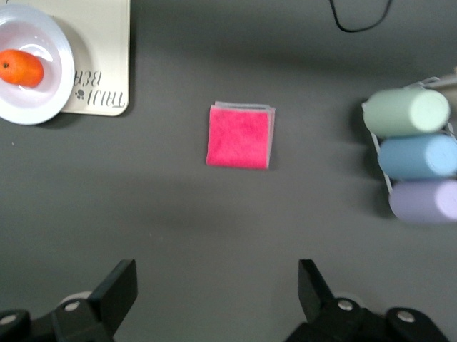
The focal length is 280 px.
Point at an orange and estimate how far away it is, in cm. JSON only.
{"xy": [21, 69], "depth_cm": 51.5}
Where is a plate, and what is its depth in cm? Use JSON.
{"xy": [29, 30], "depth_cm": 55.0}
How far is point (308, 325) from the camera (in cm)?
8.7
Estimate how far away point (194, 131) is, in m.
0.549
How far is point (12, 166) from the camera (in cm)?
60.6
